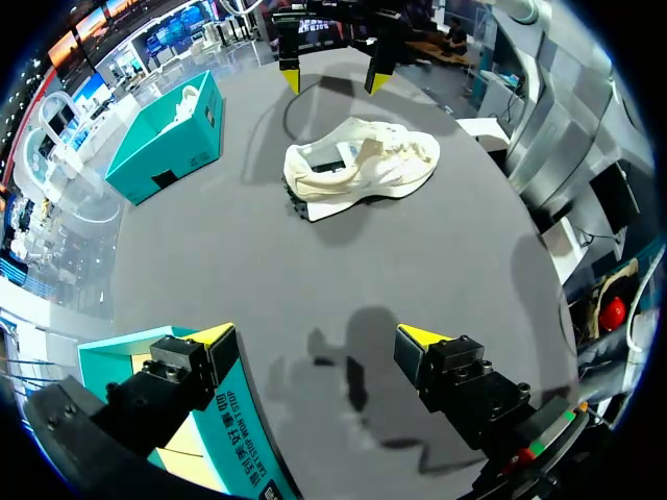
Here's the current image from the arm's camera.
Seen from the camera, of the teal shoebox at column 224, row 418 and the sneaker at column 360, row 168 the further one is the sneaker.
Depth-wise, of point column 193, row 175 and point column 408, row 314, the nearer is point column 408, row 314.
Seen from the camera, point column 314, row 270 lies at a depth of 32.7 cm.
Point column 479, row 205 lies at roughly 33.8 cm from the camera.
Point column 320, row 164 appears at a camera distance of 34.6 cm.
